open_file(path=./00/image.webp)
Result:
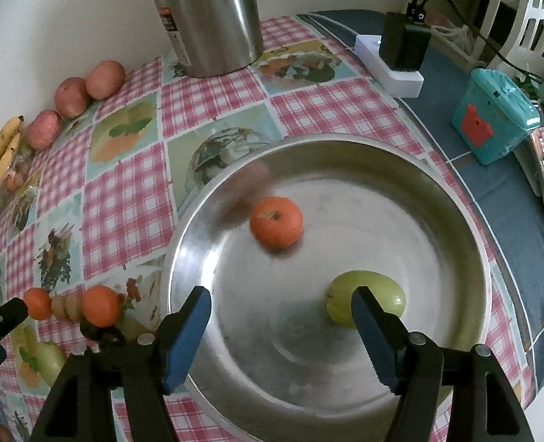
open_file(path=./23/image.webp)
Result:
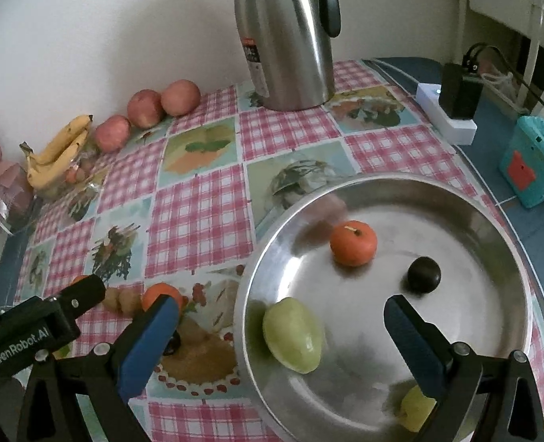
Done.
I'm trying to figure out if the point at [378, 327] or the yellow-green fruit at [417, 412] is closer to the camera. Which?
the yellow-green fruit at [417, 412]
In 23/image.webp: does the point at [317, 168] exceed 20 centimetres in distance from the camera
yes
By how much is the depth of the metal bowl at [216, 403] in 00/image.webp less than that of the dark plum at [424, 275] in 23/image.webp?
3.1 centimetres
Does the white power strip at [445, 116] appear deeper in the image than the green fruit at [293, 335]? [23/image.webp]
yes
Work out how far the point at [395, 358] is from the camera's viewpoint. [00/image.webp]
6.0 centimetres
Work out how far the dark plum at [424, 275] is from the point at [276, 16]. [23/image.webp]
31.6 centimetres
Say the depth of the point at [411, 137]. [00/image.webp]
20.8 centimetres
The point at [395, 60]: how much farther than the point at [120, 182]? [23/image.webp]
5.6 centimetres
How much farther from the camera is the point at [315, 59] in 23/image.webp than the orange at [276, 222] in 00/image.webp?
11.0 centimetres
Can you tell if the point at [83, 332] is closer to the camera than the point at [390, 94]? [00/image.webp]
yes
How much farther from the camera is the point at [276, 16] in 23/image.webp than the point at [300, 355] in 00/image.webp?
7.0 centimetres
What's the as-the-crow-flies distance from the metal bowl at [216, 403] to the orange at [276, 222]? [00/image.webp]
12.6 centimetres
